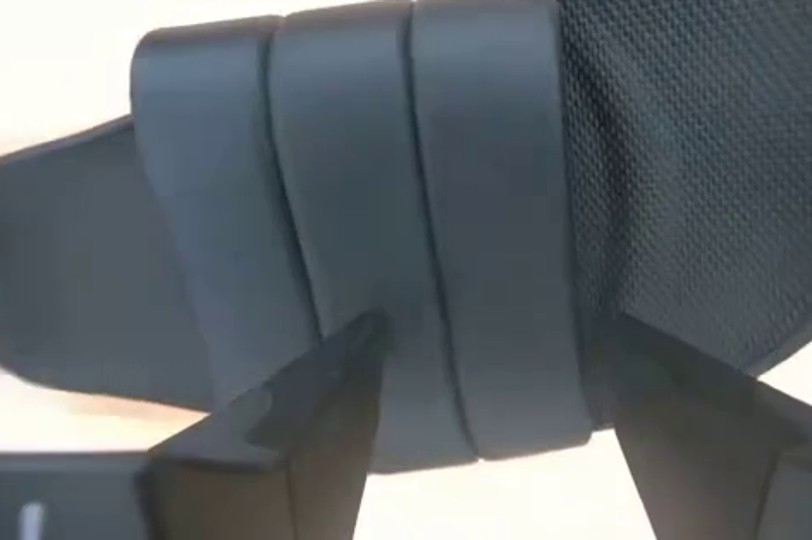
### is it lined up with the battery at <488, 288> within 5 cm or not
can't see any battery

### Is it an upward or downward move in the gripper's image to point at the strap at <473, 417>?
down

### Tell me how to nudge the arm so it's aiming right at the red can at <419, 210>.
not in this picture

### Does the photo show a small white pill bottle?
no

